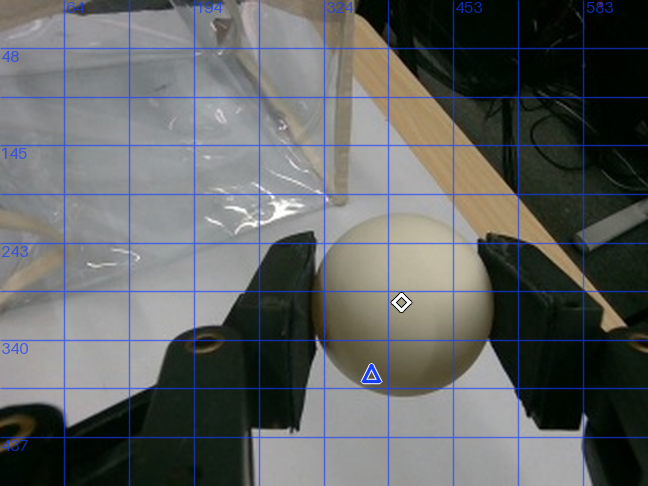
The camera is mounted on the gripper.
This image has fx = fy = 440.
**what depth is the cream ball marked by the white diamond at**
About 8.0 centimeters from the camera.

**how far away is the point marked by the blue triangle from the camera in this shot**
Roughly 8.3 centimeters.

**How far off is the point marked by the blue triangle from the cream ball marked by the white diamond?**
Close to 1.5 centimeters.

